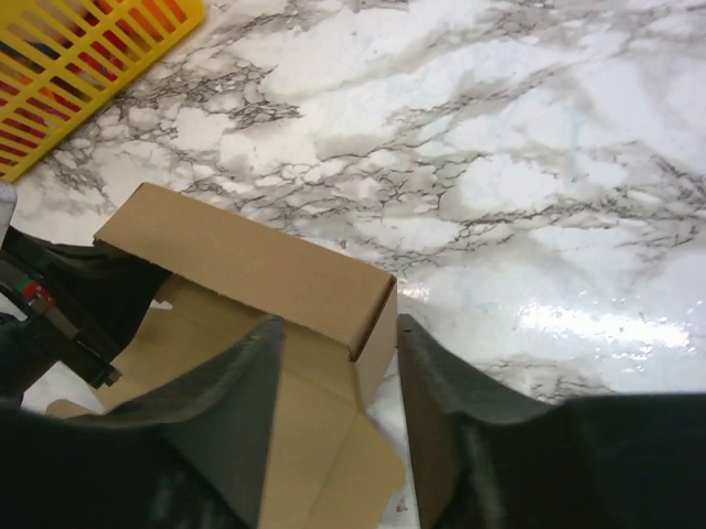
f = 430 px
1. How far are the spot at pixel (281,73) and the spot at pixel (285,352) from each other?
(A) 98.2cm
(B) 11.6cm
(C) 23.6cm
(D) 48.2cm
C
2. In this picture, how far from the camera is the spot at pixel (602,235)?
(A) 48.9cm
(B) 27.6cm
B
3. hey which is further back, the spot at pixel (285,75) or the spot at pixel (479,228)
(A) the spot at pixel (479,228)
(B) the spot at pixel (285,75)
B
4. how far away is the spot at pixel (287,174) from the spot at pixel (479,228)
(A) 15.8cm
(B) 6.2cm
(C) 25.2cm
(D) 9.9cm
A
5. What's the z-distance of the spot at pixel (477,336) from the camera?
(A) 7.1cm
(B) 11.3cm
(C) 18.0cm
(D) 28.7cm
D
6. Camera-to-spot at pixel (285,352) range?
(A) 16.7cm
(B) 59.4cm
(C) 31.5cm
C
